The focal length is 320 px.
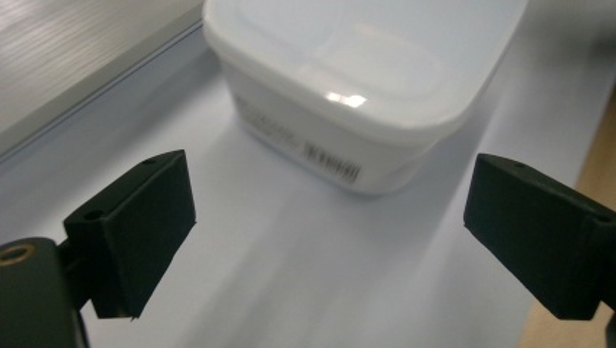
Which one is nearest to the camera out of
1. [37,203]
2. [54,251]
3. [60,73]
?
[54,251]

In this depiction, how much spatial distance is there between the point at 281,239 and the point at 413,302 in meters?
0.06

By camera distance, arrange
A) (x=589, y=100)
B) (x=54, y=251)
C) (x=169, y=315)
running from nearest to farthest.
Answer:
(x=54, y=251) → (x=169, y=315) → (x=589, y=100)

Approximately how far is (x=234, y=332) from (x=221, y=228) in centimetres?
4.4

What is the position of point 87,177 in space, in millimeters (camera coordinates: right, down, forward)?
(-108, 2, 155)

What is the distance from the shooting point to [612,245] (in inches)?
2.40

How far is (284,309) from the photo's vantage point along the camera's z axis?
0.13 m

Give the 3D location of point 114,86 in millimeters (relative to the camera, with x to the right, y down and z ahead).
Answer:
(-113, -51, 183)

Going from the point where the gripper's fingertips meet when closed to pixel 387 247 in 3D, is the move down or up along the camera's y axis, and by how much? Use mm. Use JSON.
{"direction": "down", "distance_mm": 27}

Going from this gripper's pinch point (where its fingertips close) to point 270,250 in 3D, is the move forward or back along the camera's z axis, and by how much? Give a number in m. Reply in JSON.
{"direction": "forward", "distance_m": 0.028}

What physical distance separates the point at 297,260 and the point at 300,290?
1.3cm

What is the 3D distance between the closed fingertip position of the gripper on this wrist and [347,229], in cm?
4.1

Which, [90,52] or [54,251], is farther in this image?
[90,52]

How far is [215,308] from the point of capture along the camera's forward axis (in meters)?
0.13

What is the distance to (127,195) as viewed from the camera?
0.07 m

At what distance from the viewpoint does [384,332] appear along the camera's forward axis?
126 millimetres

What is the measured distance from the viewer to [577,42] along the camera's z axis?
0.715 ft

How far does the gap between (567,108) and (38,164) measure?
29.7 cm

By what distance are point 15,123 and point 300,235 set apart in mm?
147

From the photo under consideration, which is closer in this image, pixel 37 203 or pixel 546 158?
pixel 37 203

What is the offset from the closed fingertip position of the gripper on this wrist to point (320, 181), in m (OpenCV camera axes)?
(-0.004, -0.002, 0.046)

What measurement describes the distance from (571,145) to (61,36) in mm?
299

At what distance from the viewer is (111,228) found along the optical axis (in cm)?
6.3

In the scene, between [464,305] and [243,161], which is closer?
[464,305]

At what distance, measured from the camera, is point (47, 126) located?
162mm

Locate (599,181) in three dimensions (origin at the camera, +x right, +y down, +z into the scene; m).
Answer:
(0.154, 0.005, 0.164)

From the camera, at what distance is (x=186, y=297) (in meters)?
0.13
